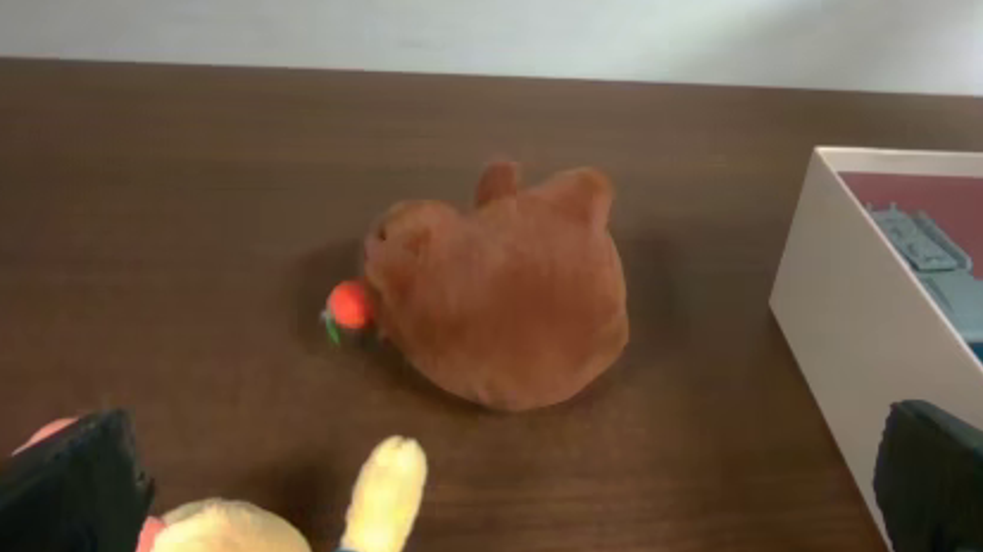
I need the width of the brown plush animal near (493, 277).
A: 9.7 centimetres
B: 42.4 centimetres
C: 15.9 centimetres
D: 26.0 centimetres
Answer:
A
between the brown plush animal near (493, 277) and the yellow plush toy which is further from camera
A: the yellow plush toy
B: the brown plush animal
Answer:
B
